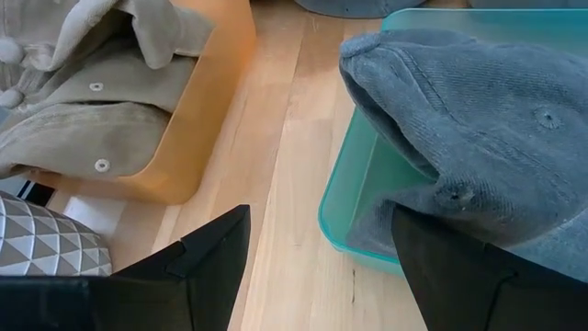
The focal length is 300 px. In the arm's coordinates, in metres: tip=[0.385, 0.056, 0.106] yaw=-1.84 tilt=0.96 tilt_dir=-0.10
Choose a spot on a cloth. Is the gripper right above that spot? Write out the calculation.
Cloth: at (103, 54)
Where the gripper would land: (350, 285)
Error right in the image ≈ -0.162 m
Error up in the image ≈ 0.151 m
Image right, in the arm's axes = (cos(yaw), sin(yaw)) = (cos(-1.84), sin(-1.84)) = (-0.266, -0.964)
Image up, in the arm's axes = (-sin(yaw), cos(yaw)) = (0.964, -0.266)
Move = error right × image right + error up × image up = -0.162 × (-0.266, -0.964) + 0.151 × (0.964, -0.266) = (0.189, 0.116) m
Target = tip + move = (0.385, 0.056) + (0.189, 0.116) = (0.574, 0.172) m
Length of the move = √(0.189² + 0.116²) = 0.222 m
Lined up (within 0.02 m)? 0.222 ≥ 0.02, so no
